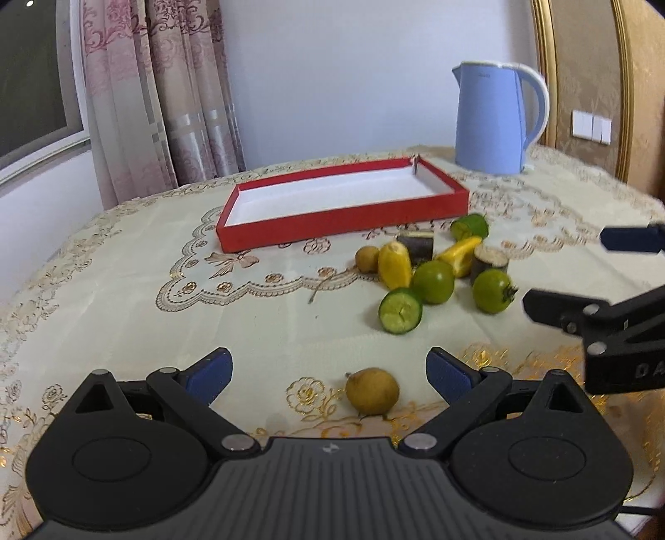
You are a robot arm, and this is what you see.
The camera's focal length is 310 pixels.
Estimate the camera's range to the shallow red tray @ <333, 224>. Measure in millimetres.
354 mm

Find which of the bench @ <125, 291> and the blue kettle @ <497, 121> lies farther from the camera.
the blue kettle

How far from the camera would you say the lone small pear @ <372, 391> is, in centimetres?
16.5 cm

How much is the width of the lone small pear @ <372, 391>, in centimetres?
3.2 cm

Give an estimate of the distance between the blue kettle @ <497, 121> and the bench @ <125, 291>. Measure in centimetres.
66.8 cm

